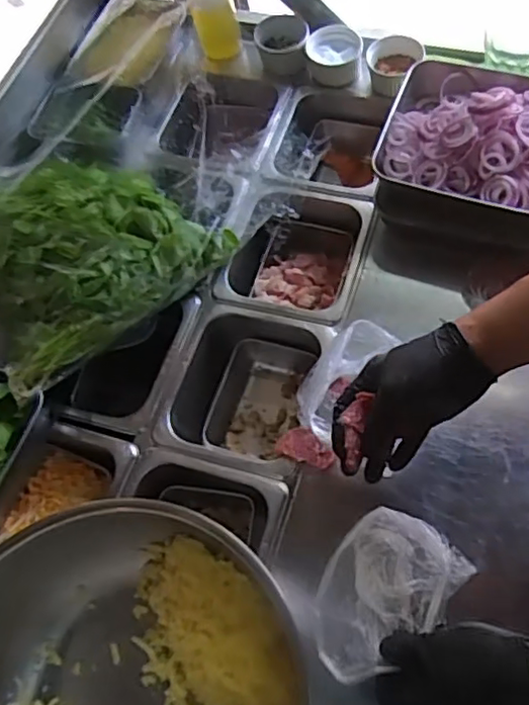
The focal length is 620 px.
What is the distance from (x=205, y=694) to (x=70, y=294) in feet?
1.266

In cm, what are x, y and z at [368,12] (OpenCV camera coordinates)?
(29.8, -97.4, 169.6)

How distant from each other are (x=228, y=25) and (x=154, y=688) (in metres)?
0.814

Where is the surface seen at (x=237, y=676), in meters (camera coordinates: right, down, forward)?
(-0.019, 0.261, 0.527)

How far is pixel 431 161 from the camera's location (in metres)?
0.655

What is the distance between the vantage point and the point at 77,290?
25.39 inches

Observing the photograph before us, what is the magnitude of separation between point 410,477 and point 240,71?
66.2 centimetres

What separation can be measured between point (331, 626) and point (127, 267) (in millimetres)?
393

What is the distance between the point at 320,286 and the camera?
31.24 inches

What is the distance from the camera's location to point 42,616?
0.588 metres

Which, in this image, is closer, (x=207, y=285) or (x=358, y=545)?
(x=358, y=545)

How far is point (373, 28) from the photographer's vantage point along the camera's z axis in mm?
1758

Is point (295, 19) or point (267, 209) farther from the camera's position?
point (295, 19)

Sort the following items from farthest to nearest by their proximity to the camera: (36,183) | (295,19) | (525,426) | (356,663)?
(295,19), (36,183), (525,426), (356,663)

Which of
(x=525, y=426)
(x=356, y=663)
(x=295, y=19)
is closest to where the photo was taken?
(x=356, y=663)

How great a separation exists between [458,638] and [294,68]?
72.5 cm

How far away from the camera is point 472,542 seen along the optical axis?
1.874 feet

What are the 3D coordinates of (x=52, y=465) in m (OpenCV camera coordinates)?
(-0.235, 0.126, 0.743)

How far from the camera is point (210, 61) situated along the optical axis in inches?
35.52

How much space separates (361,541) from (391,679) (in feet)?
0.372

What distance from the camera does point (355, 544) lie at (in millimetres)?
575

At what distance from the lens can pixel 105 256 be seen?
653 mm
